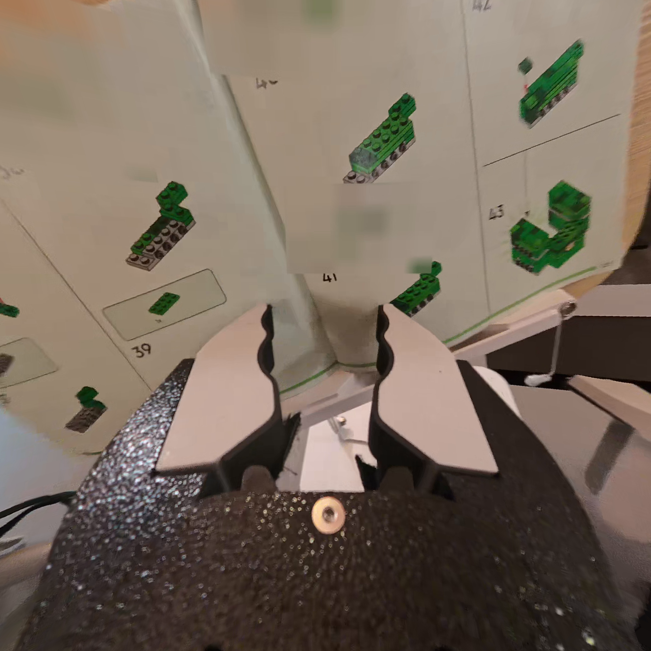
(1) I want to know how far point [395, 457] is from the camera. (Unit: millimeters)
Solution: 70 mm
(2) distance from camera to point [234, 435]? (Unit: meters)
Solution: 0.067 m
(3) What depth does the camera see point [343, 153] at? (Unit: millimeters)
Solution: 117 mm
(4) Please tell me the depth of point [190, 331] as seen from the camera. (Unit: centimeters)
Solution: 13.3 cm
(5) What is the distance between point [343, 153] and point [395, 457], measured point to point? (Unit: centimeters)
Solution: 11.8 cm
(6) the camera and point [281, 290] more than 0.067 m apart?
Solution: Yes
